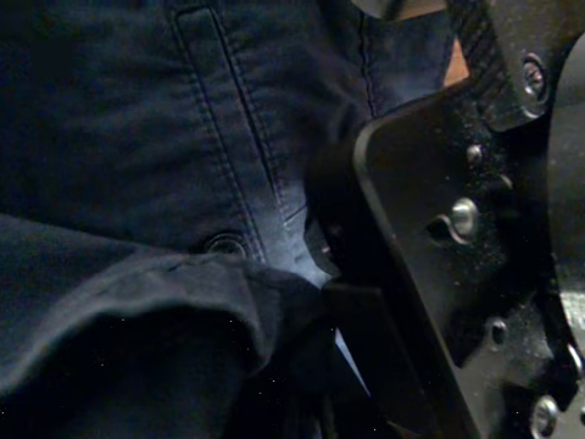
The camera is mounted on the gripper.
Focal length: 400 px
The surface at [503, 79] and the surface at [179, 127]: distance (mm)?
Best guess: 97mm.

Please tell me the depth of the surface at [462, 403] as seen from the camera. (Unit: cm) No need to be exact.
The depth is 6cm.

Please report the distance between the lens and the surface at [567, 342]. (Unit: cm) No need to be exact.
Approximately 7cm.

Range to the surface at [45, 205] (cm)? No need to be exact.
Estimated at 12cm.

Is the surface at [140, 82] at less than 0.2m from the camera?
yes

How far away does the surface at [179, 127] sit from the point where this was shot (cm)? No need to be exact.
Around 13cm.

